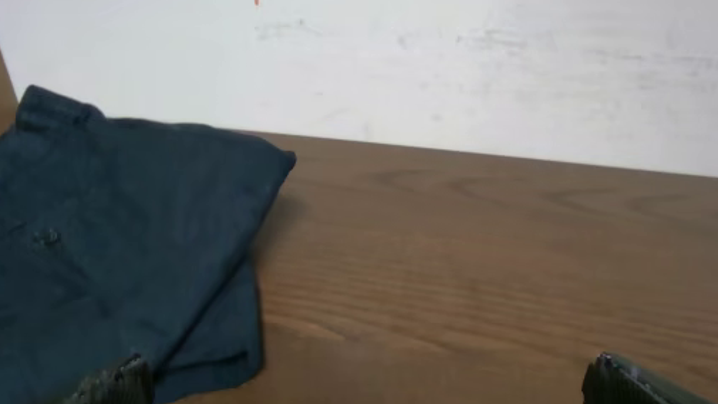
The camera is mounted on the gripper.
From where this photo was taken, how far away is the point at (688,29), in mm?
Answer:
513 millimeters
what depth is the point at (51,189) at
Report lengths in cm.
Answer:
37.0 centimeters
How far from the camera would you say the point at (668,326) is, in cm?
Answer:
34.5 centimeters
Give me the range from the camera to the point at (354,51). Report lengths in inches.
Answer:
22.5 inches
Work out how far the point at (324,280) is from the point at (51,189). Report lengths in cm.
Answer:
22.8 centimeters
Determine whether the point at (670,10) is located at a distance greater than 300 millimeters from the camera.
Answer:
yes
